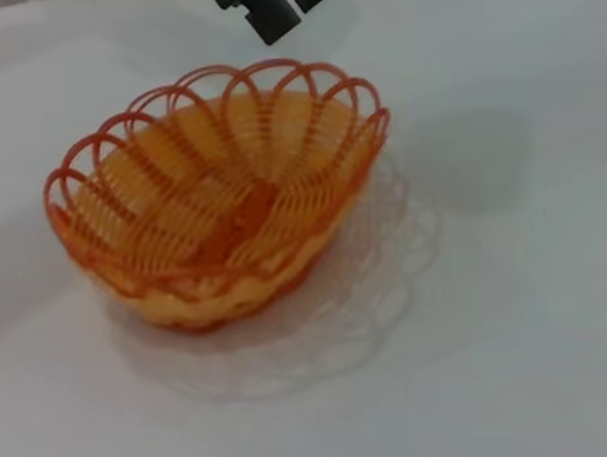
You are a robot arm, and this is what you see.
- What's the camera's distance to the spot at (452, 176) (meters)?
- 0.473 m
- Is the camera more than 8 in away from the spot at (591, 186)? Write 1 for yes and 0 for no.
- 1
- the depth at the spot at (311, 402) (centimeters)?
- 34.8 cm
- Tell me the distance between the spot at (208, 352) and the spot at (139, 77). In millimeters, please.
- 275 mm
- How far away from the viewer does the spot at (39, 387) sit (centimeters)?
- 36.5 cm
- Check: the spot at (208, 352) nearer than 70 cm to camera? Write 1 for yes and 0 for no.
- 1
